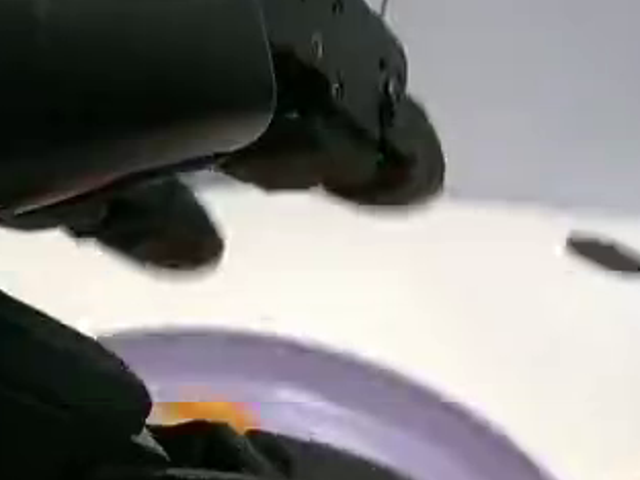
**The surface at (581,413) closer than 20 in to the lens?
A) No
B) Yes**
B

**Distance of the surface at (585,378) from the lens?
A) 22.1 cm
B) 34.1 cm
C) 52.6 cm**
B

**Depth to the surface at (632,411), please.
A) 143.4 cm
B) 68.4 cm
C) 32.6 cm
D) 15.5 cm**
C

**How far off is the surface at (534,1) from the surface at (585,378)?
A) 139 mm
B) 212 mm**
B

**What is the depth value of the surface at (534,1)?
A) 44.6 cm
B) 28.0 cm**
A

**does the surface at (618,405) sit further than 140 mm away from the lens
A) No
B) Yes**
B

